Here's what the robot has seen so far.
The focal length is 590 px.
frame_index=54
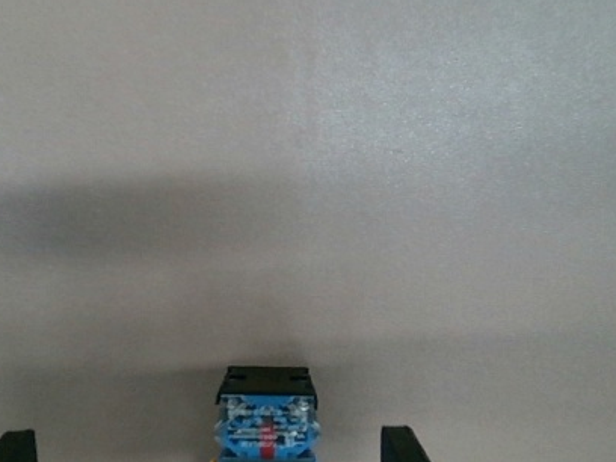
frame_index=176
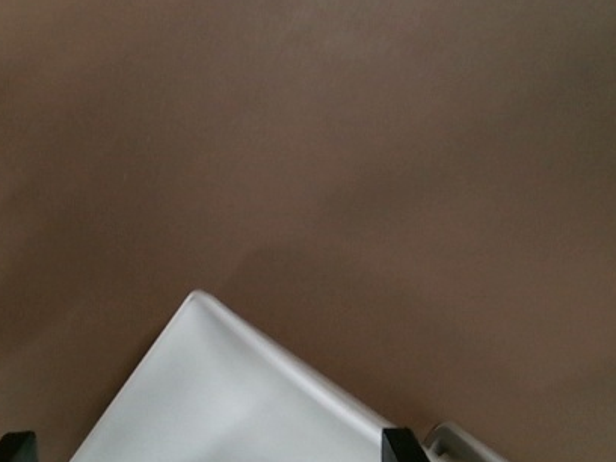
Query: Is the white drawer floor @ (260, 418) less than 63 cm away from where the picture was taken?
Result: Yes
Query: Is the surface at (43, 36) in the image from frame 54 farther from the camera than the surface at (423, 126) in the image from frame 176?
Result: No
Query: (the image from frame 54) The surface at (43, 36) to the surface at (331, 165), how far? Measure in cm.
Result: 11.4
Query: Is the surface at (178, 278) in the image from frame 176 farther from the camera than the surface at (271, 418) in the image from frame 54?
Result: Yes
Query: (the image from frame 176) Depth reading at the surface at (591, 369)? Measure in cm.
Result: 42.4
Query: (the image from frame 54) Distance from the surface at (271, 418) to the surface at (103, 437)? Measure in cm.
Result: 7.5
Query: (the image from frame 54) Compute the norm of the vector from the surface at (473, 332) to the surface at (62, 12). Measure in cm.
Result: 19.1
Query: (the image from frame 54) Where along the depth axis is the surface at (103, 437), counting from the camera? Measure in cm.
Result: 22.2
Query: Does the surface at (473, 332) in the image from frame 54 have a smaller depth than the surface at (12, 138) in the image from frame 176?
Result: Yes
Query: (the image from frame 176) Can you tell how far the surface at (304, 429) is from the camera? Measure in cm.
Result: 38.0
